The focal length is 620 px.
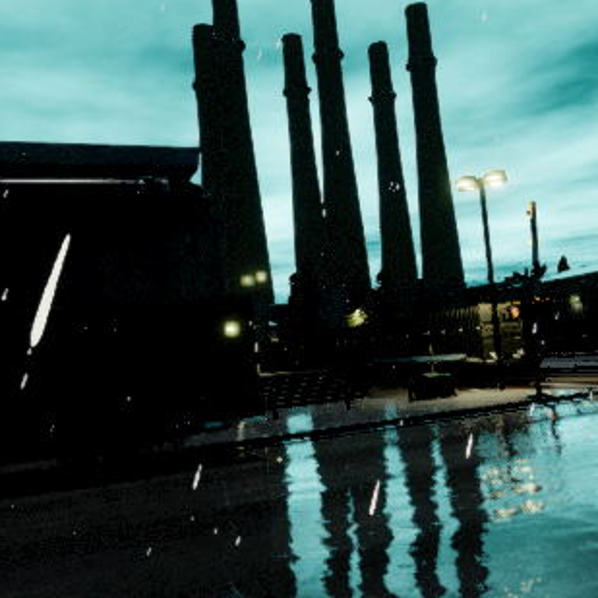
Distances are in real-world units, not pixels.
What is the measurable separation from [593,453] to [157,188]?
52.4 feet

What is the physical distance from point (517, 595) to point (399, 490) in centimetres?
532

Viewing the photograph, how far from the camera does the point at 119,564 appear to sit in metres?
8.77

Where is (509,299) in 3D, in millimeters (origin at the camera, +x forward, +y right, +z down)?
(75164, 25012, 507)

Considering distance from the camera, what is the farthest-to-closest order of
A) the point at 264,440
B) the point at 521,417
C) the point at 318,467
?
the point at 521,417
the point at 264,440
the point at 318,467

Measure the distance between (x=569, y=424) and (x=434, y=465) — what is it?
6.56 m

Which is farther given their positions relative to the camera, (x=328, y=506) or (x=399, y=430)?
(x=399, y=430)

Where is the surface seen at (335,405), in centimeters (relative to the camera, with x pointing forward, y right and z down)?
(2897, 169, 519)

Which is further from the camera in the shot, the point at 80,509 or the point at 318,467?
the point at 318,467

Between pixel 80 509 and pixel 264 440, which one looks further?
pixel 264 440

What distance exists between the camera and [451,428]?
64.8 ft

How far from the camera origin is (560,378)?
32.0 meters

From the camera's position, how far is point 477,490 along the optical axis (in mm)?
11470

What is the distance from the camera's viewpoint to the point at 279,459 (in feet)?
54.6

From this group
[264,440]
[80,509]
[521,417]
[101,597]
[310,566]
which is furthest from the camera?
[521,417]

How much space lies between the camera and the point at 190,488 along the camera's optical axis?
13753mm

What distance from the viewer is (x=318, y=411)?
2690 centimetres

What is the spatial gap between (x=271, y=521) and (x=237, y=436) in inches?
395

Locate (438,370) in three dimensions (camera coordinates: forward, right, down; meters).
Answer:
(34.48, 7.66, 4.19)

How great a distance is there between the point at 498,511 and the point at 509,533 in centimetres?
114

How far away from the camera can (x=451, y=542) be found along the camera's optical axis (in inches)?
339

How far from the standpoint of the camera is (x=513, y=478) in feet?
39.9

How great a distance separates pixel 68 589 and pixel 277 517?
386cm
